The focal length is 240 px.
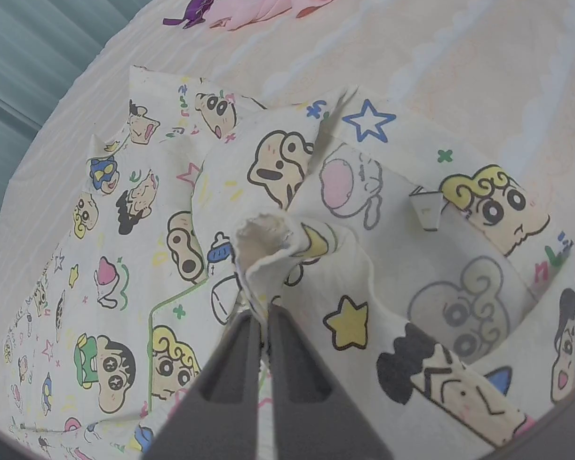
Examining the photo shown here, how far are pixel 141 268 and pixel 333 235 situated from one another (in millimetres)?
132

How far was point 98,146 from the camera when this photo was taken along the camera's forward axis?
0.220 meters

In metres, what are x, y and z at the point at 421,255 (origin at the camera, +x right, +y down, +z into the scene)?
(0.056, 0.012, 0.098)

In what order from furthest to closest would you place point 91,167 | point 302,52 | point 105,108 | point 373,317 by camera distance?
1. point 105,108
2. point 91,167
3. point 302,52
4. point 373,317

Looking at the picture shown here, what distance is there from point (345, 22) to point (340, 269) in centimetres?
19.6

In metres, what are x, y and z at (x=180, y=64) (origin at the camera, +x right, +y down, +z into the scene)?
(-0.133, -0.204, 0.242)

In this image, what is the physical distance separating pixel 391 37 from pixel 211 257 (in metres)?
0.193

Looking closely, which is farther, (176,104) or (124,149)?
(124,149)

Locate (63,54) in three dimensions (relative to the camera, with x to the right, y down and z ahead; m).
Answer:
(-1.138, -0.847, 0.712)

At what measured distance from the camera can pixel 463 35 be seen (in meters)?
0.115

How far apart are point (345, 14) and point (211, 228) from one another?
209 mm

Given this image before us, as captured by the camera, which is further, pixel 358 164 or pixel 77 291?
pixel 77 291

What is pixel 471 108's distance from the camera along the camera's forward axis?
10.7 centimetres

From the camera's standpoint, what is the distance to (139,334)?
0.454 feet

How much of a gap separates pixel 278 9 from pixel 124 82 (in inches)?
12.24

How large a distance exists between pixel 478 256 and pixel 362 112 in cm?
8.7

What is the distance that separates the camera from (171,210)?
15.0cm

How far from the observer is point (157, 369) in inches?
4.94

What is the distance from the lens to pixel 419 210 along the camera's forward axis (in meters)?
0.103

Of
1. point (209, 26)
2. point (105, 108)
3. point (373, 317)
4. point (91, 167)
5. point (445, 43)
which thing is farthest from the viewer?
point (105, 108)

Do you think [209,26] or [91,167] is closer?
[91,167]

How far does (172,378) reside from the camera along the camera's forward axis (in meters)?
0.122

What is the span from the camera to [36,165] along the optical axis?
1.552 ft
